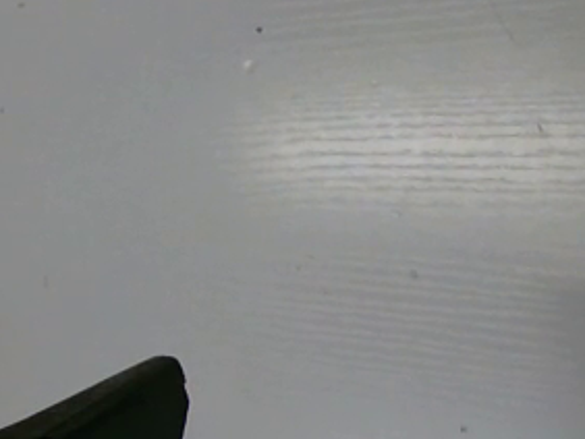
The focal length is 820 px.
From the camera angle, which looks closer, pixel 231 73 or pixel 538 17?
pixel 538 17

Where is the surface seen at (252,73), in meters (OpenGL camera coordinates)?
(-0.015, 0.058, -0.337)

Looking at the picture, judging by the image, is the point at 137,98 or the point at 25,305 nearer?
the point at 137,98

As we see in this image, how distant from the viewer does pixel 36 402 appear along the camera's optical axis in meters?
0.412

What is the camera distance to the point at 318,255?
1.076ft

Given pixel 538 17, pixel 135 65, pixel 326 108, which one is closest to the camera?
pixel 538 17

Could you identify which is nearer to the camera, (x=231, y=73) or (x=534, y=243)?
(x=534, y=243)

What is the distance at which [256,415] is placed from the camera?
34.9 cm

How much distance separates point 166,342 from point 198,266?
0.129 ft

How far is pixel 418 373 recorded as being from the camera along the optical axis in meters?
0.310

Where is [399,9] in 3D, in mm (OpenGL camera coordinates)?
(40, 77, -303)

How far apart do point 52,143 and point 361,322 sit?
16.8 cm

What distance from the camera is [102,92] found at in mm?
376

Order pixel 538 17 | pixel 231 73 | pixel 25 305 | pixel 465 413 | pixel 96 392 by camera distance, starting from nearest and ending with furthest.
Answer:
pixel 96 392 < pixel 538 17 < pixel 465 413 < pixel 231 73 < pixel 25 305

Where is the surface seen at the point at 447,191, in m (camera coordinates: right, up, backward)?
(0.057, 0.010, -0.299)

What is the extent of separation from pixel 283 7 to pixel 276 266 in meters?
0.102

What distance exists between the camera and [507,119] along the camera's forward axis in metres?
0.285

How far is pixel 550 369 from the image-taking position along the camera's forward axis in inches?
11.13

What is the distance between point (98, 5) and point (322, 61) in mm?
111

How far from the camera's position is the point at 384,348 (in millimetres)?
316

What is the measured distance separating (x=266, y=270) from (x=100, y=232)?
86 millimetres

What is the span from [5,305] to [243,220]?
14.2cm

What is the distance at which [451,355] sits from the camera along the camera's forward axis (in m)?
0.302
